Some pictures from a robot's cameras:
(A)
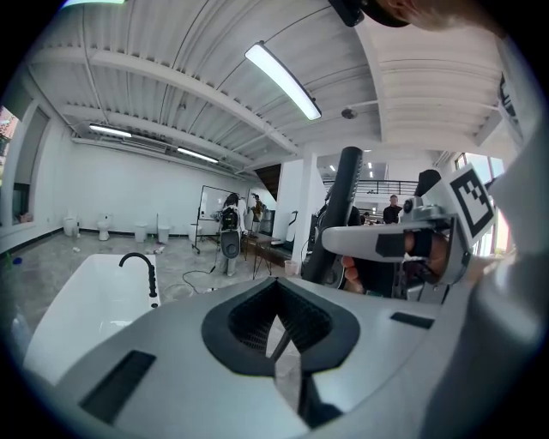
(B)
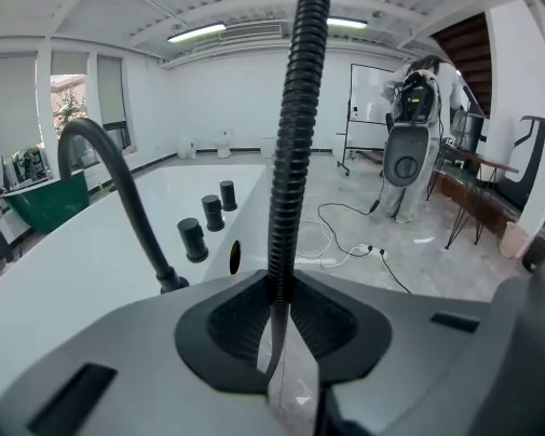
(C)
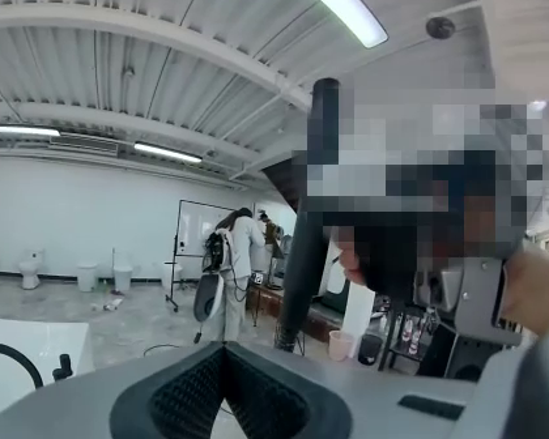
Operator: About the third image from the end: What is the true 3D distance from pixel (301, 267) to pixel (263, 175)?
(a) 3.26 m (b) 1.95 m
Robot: (a) 3.26 m
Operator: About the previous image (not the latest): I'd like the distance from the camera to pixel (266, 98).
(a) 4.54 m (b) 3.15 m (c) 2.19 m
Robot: (b) 3.15 m
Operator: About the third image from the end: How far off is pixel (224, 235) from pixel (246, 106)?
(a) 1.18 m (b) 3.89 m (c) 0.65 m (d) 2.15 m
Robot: (d) 2.15 m
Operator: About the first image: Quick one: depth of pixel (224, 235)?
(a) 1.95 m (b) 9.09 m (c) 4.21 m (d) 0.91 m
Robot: (a) 1.95 m
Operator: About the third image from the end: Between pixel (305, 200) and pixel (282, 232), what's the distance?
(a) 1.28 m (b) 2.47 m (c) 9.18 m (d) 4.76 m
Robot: (a) 1.28 m
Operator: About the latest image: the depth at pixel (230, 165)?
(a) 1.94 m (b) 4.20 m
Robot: (b) 4.20 m
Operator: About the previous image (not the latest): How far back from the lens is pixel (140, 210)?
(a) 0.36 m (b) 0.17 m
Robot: (b) 0.17 m
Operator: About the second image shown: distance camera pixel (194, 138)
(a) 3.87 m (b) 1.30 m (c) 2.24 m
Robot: (a) 3.87 m
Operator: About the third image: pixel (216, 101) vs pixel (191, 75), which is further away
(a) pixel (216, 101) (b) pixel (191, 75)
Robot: (a) pixel (216, 101)
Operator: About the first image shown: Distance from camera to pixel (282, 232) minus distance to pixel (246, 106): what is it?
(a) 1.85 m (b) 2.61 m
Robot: (a) 1.85 m
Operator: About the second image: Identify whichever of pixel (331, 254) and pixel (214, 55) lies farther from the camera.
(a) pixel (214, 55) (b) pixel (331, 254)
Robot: (a) pixel (214, 55)
